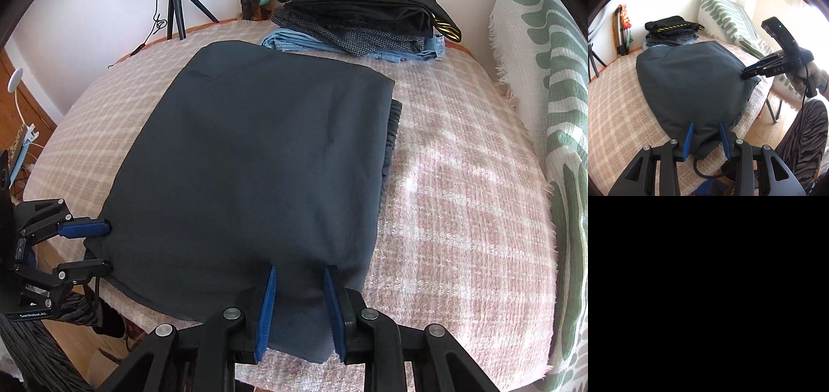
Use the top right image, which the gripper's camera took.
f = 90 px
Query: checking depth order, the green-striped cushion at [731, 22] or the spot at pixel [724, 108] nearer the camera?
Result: spot at pixel [724, 108]
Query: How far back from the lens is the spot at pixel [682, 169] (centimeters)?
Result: 9.6
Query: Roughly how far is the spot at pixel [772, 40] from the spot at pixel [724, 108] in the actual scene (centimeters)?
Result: 107.1
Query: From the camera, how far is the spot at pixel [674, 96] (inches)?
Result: 5.5
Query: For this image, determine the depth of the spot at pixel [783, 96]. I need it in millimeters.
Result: 394
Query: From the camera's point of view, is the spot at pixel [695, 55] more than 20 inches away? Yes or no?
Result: No.
